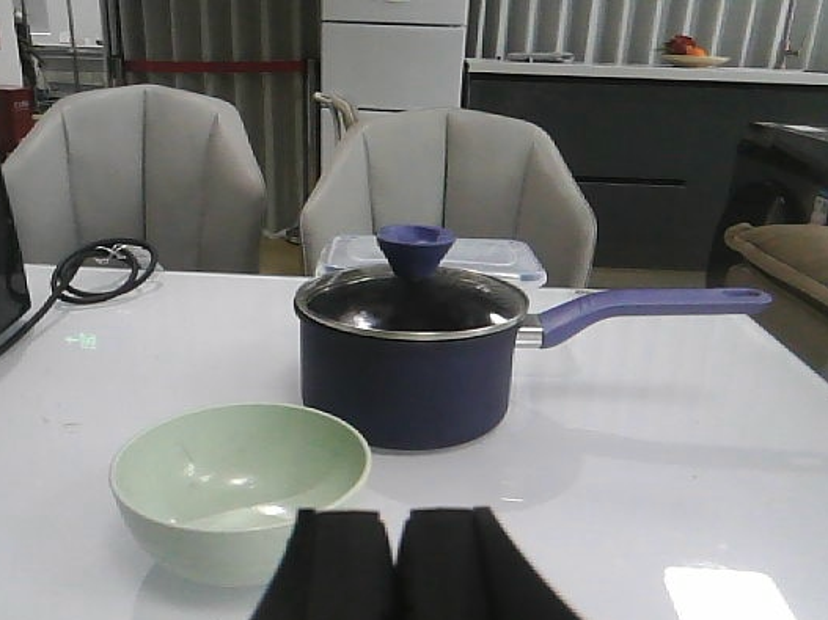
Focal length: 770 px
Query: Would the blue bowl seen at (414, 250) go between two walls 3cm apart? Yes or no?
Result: no
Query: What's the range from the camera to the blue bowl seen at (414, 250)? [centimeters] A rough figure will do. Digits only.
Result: 54
